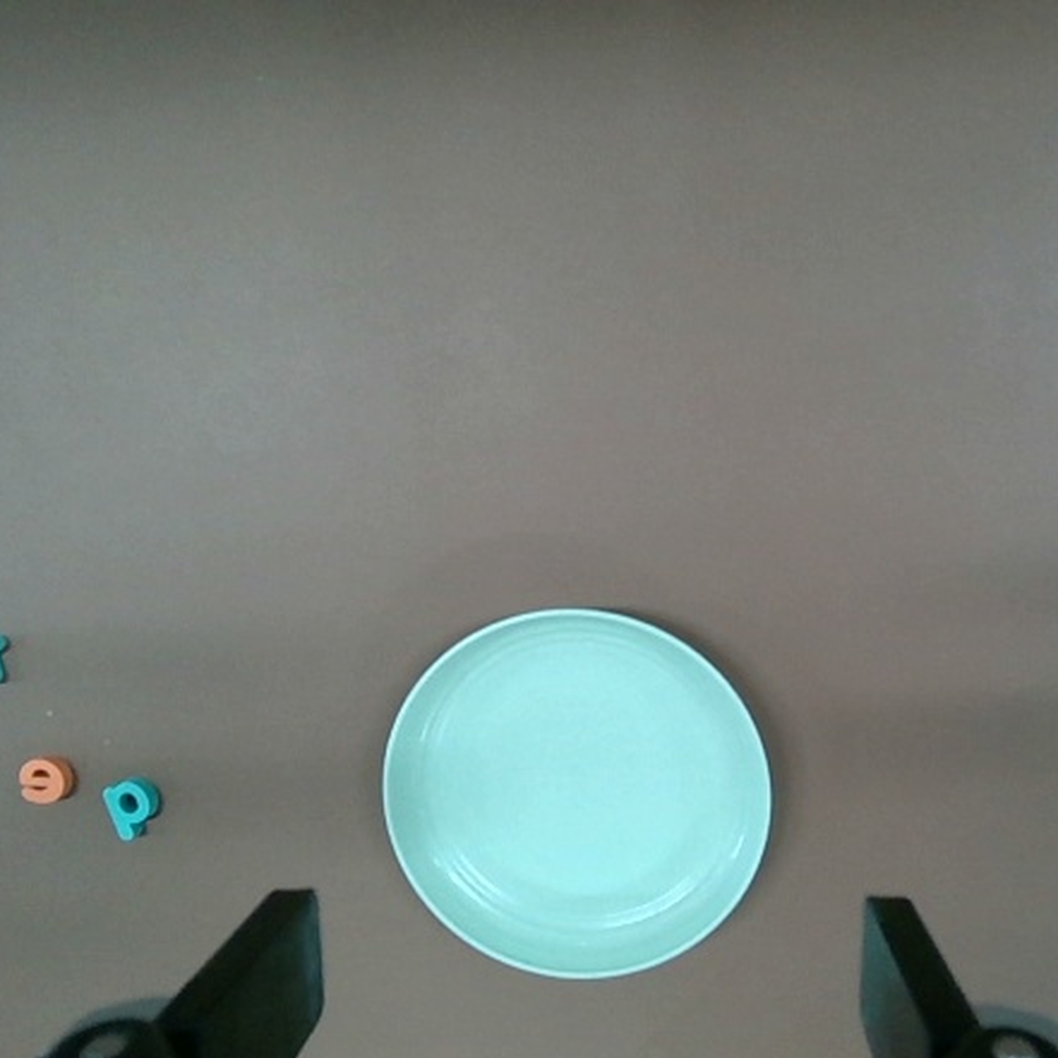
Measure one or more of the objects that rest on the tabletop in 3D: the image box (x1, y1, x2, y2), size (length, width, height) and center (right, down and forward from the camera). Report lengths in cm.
1. turquoise plate: [384, 609, 770, 979], [19.3, 19.1, 1.7], [2.3, 13.8, 48.0] cm

